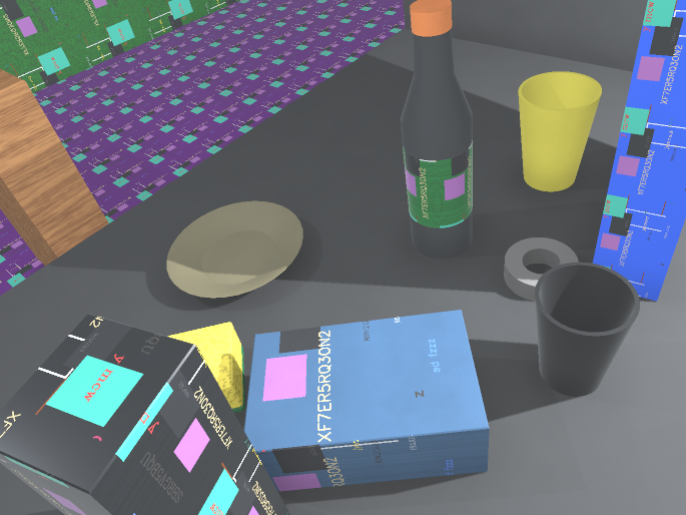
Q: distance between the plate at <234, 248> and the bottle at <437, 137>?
25.6 cm
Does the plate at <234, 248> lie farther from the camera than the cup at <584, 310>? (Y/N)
Y
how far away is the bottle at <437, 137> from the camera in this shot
44.6 cm
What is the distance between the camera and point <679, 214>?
40.3 cm
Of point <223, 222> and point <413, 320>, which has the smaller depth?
Point <413, 320>
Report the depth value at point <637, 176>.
40.0 cm
